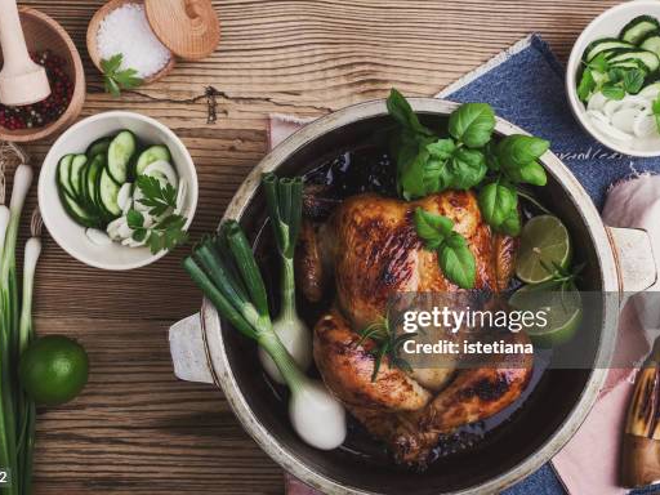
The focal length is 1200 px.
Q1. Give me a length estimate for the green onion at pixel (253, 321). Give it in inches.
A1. It comes to about 7.0 inches.

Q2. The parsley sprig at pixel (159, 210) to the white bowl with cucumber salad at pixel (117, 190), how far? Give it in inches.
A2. 2.1 inches or so.

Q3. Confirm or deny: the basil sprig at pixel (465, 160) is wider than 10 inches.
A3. no

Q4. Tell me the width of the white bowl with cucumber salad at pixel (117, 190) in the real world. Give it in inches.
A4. It's about 4.9 inches across.

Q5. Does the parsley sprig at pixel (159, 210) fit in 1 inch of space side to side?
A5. no

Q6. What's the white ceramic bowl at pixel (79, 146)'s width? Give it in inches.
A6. 4.9 inches or so.

